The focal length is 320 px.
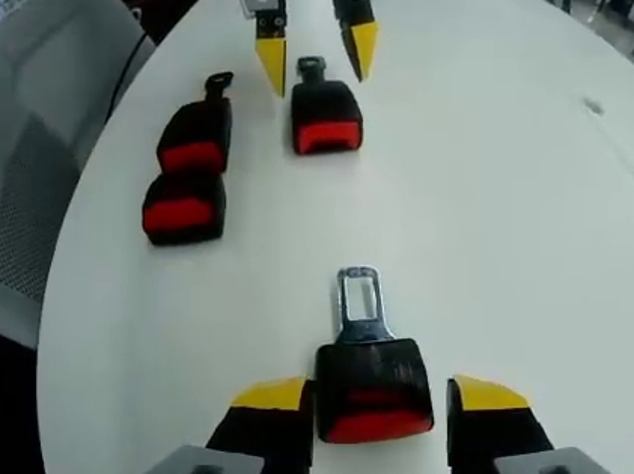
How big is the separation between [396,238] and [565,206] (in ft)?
0.548

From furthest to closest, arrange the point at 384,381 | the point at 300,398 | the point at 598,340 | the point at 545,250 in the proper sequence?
the point at 545,250, the point at 598,340, the point at 384,381, the point at 300,398

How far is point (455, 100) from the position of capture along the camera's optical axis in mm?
290

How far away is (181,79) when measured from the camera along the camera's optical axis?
326mm

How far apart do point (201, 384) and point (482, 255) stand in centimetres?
18.9

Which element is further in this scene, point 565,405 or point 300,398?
point 565,405

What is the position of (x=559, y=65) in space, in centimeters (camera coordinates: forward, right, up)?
(35.8, 38.3, 29.5)

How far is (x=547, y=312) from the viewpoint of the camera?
0.165 m

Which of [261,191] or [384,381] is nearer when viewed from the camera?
[384,381]

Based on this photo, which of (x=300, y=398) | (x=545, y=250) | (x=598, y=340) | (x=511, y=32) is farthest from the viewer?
(x=511, y=32)

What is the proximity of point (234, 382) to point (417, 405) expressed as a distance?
0.093 meters

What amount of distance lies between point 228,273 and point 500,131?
27.7cm

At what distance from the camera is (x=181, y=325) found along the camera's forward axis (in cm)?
16.9

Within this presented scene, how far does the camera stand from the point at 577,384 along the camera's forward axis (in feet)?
0.443

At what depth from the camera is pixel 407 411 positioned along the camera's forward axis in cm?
11.5

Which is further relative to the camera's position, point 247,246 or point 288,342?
point 247,246

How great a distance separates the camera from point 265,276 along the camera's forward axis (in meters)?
0.186

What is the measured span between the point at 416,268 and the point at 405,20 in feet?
1.388

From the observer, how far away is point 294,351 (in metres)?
0.161

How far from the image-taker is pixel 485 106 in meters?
0.287

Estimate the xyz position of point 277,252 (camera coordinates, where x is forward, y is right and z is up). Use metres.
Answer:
(0.195, -0.024, -0.009)

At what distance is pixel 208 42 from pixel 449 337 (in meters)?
0.465

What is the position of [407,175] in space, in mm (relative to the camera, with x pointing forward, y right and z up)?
(231, 67, 47)
